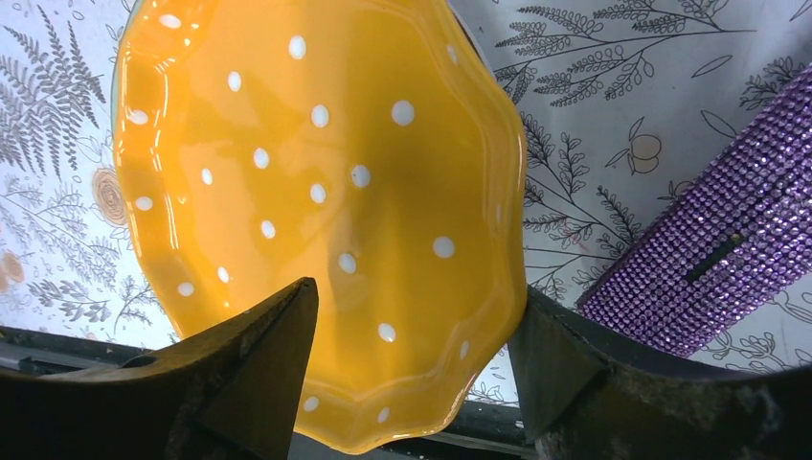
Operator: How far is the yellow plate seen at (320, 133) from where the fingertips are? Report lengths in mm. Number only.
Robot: 66
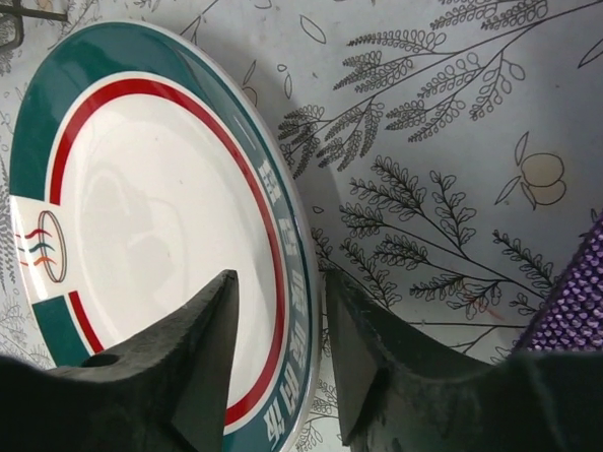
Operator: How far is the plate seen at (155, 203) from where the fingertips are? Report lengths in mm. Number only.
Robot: 81
